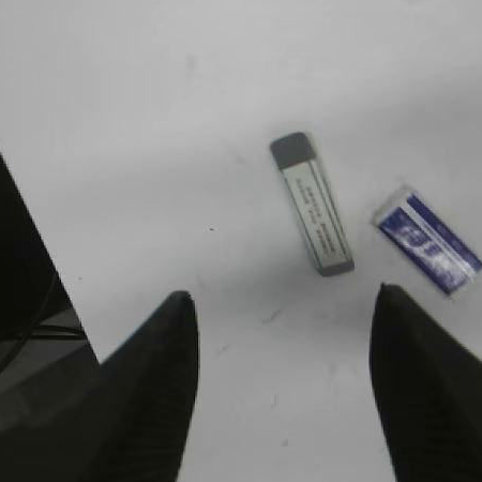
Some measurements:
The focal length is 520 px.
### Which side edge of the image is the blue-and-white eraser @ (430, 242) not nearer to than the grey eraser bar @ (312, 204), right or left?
left

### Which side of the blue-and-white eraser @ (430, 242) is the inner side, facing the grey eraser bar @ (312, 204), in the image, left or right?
left

